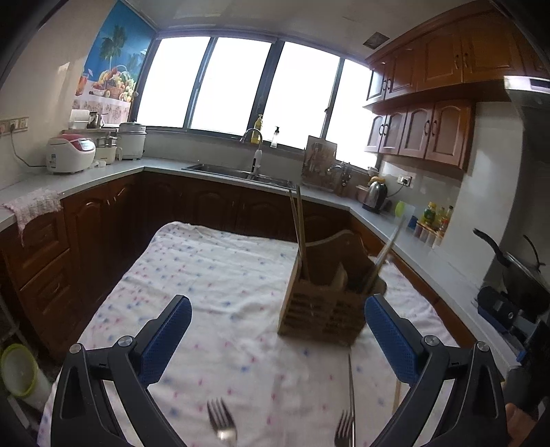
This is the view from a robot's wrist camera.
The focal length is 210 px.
Pick the nearer of the utensil holder at 321,315 and the spot at pixel 416,99.

utensil holder at 321,315

Estimate the distance from the camera to the spotted white cloth at 220,275. [metres] Number only.

0.44

Which of the spot at pixel 157,384 and the single pale wooden chopstick at 398,392 is the camera farther from?

single pale wooden chopstick at 398,392

The spot at pixel 281,195 closer than the long thin metal chopstick at 351,395?

Nope

What's the distance from my viewpoint to the spot at pixel 386,281 (metres)? Number only.

0.59

If I'm looking through this camera, how far away is the spot at pixel 365,128 (metres)? Number only.

1.82

Estimate how far from the lens the spot at pixel 413,138 is. [metres] Number only.

1.10

